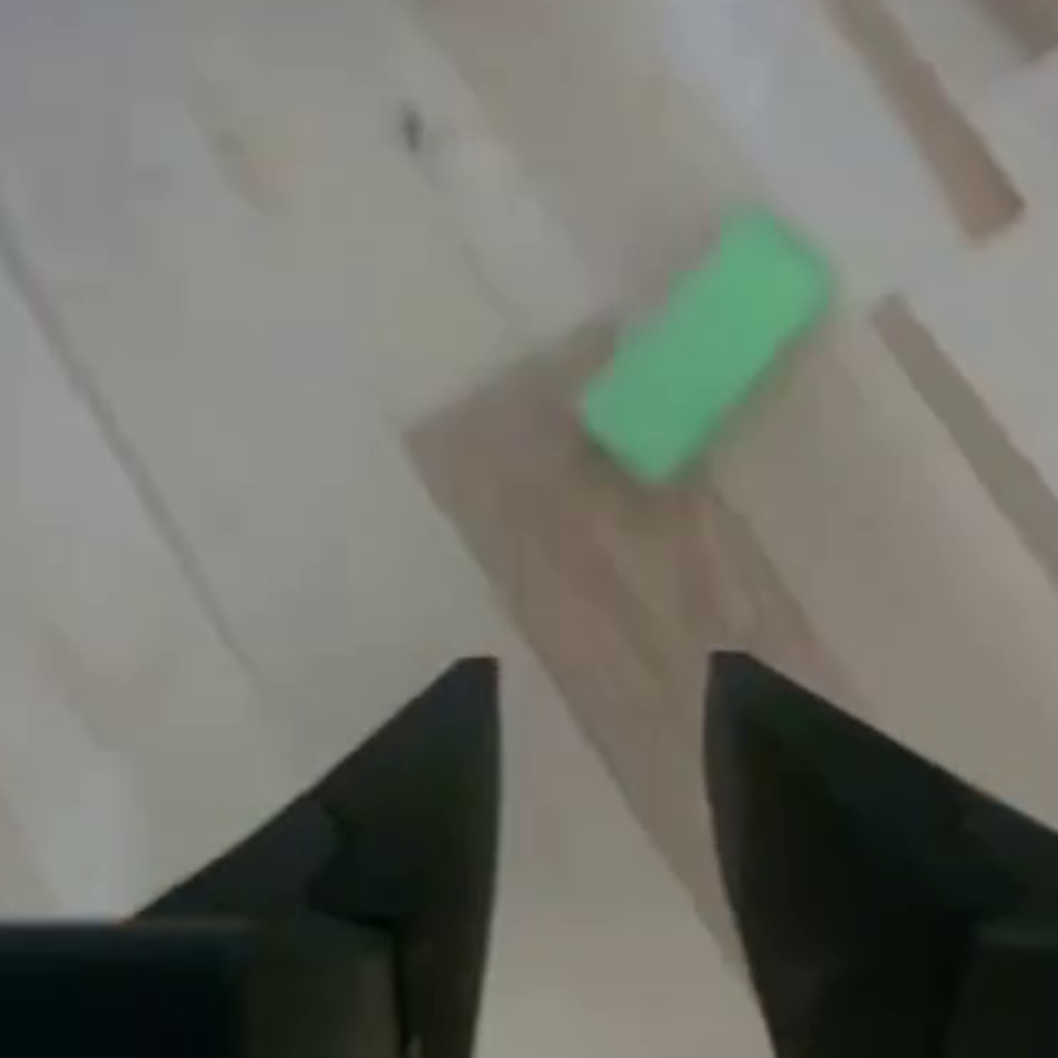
What's the actual width across the small green block? In cm, please.
2.3 centimetres.
How far is the small green block from me, looking through this camera? In cm, please.
19.6 centimetres.
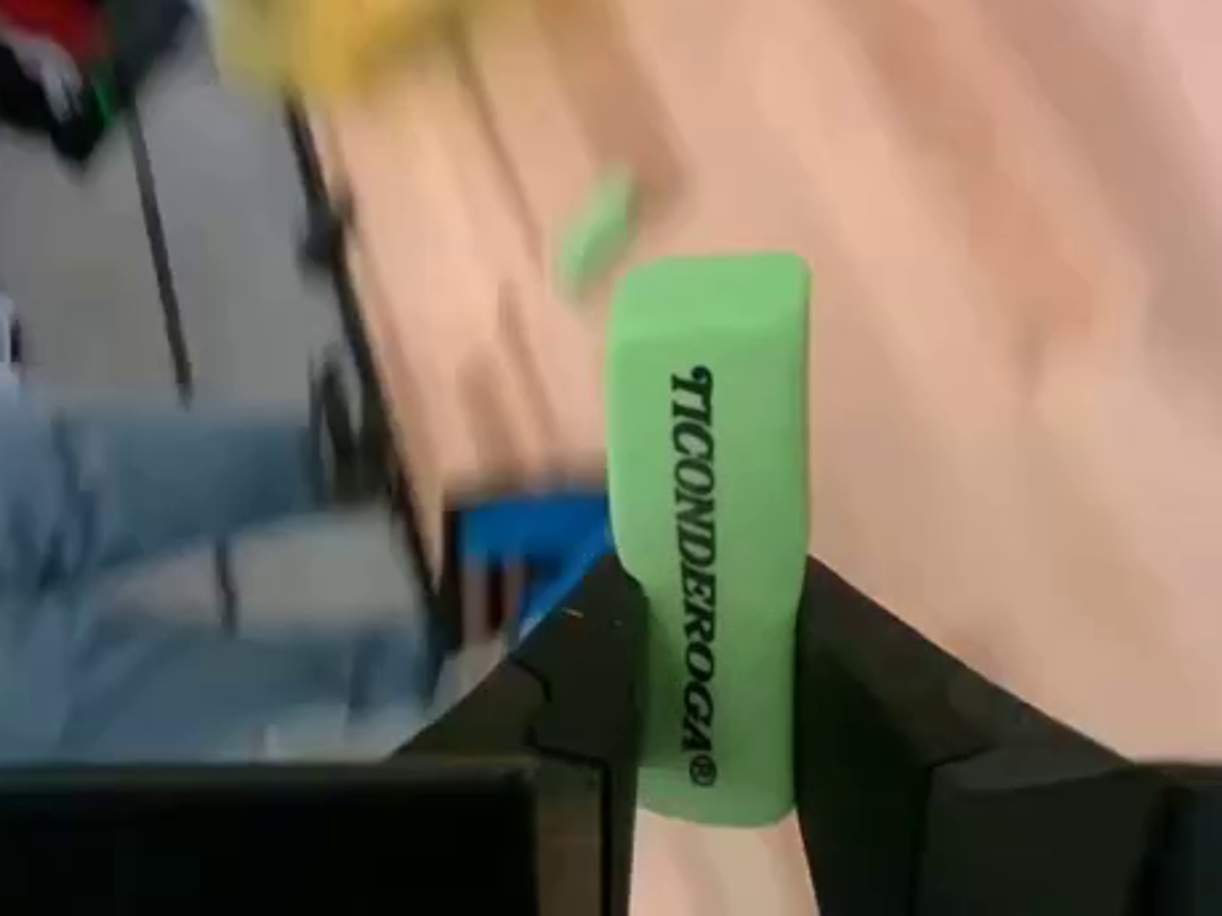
What's the actual width across the bright green oblong block? In cm, please.
2.0 centimetres.
How far is the bright green oblong block from me, looking through this camera? In cm, please.
8.8 centimetres.
